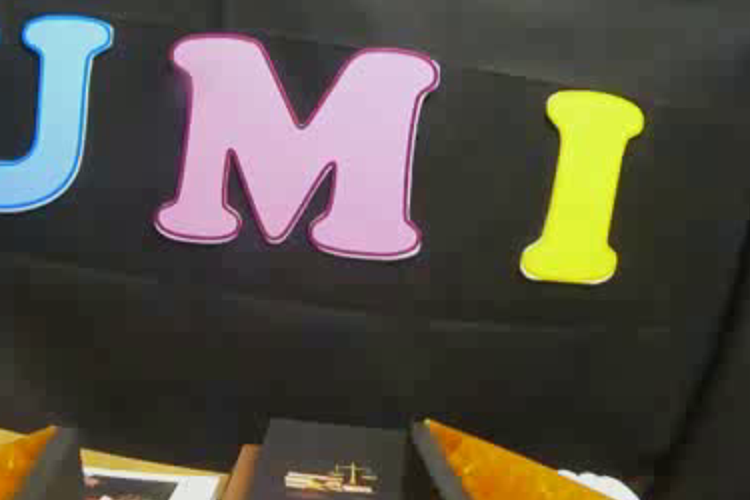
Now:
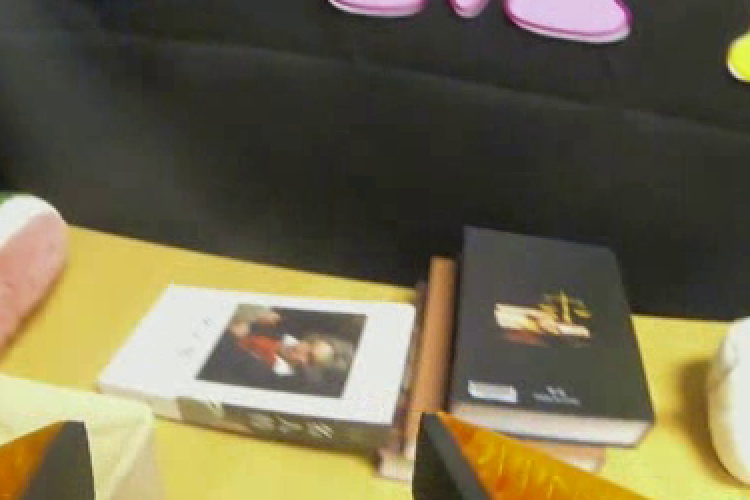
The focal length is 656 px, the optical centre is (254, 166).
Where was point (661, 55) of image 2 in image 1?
[452, 264]
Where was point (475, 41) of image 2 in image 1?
[283, 262]
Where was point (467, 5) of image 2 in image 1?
[275, 233]
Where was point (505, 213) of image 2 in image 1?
[307, 409]
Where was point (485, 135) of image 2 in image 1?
[291, 342]
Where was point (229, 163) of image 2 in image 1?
[64, 362]
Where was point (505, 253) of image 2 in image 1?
[303, 436]
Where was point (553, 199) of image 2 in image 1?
[359, 397]
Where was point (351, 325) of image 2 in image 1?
[161, 489]
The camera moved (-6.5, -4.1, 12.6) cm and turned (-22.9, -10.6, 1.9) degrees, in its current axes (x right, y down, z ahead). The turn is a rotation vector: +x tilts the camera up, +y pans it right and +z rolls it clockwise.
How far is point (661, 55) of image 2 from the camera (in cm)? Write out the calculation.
In image 1: (452, 264)
Lens distortion: too large to triangulate
Depth by eye: about 69.7 cm
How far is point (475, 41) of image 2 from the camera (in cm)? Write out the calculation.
In image 1: (283, 262)
Lens distortion: too large to triangulate
Depth by eye: about 74.9 cm
